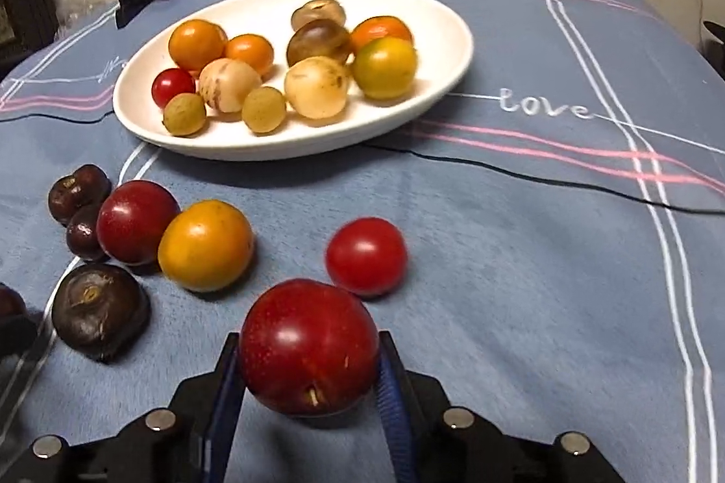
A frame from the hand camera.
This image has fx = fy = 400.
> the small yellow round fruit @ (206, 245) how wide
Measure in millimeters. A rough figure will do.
It's about 36 mm across.
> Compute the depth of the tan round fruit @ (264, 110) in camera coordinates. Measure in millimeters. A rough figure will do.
Approximately 214 mm.
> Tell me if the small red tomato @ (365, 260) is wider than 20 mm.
Yes.
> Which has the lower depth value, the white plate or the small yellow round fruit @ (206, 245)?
The small yellow round fruit, by the look of it.
